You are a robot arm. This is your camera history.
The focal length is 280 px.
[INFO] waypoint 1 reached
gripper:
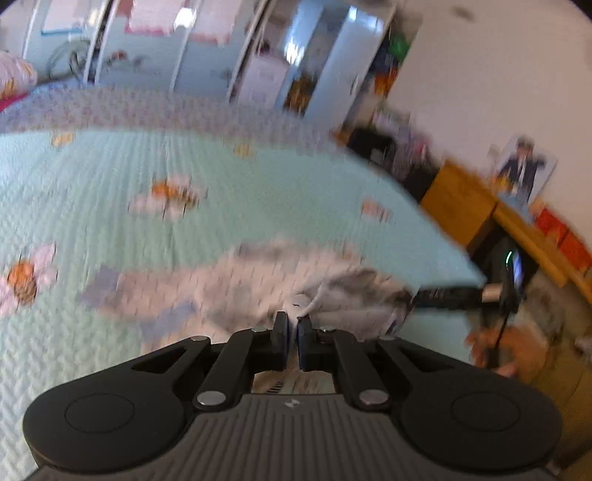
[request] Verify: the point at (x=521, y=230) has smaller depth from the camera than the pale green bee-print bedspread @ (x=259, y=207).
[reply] No
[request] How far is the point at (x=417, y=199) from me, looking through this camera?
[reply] 5.0 ft
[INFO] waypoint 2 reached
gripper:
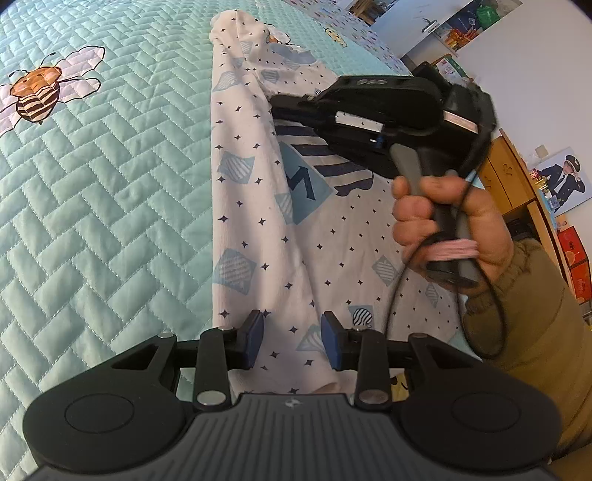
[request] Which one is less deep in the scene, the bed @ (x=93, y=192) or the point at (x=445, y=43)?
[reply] The bed @ (x=93, y=192)
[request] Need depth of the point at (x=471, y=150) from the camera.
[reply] 0.6 ft
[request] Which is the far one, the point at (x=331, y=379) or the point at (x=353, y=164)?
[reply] The point at (x=353, y=164)
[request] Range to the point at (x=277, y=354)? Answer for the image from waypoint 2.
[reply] 0.5 ft
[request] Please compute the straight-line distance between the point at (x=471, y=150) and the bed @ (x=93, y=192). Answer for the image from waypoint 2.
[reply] 0.9 ft
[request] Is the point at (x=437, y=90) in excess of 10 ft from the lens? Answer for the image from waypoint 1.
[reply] No
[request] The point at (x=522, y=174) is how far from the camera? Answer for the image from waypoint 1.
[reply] 4.3 ft
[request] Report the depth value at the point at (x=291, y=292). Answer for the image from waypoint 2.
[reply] 0.6 ft
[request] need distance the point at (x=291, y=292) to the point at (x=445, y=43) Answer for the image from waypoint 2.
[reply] 9.9 ft
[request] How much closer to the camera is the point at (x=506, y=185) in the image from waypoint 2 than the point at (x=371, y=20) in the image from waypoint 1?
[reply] 3.0 ft
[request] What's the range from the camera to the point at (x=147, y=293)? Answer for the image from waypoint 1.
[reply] 1.1 ft
